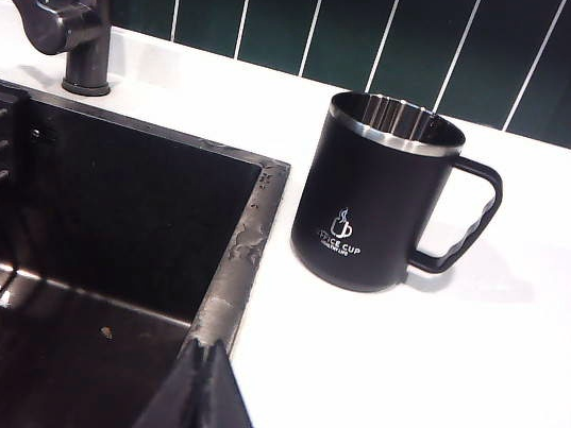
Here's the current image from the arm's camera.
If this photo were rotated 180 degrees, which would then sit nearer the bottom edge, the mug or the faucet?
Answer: the faucet
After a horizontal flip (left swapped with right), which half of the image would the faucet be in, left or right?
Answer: right
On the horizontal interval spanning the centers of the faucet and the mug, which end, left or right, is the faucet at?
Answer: left
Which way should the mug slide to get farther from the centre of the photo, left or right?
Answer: right
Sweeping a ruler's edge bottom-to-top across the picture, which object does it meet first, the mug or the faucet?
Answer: the mug
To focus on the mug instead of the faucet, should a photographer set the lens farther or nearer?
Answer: nearer
